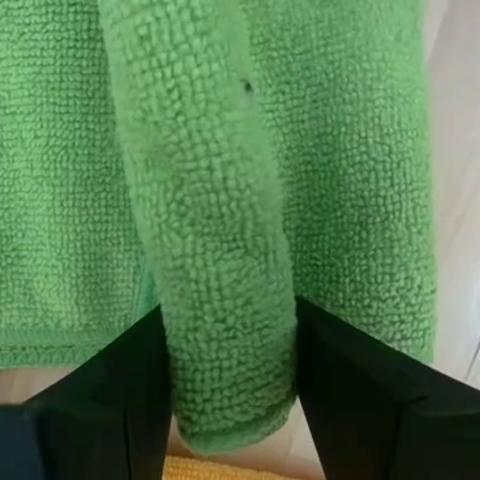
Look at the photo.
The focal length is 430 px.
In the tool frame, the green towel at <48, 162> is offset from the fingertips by forty-seven millimetres to the left, thirty-seven millimetres up and sixteen millimetres forward.
